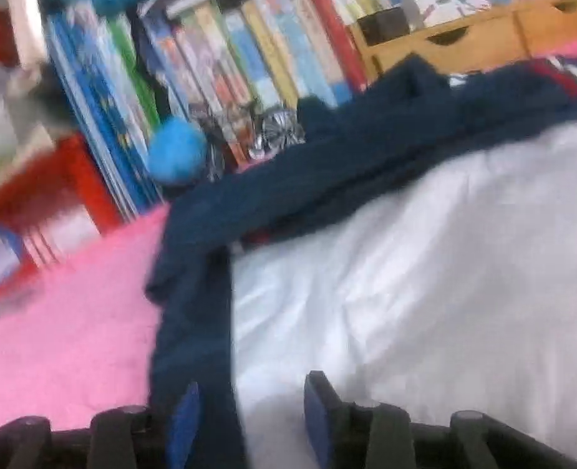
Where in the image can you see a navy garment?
[319, 168]

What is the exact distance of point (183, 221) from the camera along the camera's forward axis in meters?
0.37

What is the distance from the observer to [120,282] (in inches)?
14.60

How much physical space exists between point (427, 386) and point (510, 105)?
0.27 m

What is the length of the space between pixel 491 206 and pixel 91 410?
0.727 feet

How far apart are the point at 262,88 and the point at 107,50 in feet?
0.66

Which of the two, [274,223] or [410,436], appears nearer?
[410,436]

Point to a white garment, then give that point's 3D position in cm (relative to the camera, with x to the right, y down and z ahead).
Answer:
[475,274], at (7.2, 1.4, 17.0)

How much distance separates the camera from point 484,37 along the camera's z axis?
1.838 ft

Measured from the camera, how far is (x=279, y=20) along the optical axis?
21.97 inches

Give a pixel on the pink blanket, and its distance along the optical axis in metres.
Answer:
(19, 349), 0.331 metres

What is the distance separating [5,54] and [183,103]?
23.9 cm

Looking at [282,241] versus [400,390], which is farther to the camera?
[282,241]

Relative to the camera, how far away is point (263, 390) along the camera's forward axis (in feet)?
0.50

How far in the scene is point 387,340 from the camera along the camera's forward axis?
15.7 centimetres

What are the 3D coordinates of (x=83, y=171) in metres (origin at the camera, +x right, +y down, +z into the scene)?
(-0.235, -0.078, 0.505)

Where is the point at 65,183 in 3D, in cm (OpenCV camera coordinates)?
(-25.8, -6.5, 50.3)

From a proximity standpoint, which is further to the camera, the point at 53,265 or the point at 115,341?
the point at 53,265

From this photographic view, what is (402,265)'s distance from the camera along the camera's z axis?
196 mm

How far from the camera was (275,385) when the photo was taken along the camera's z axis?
0.499 feet
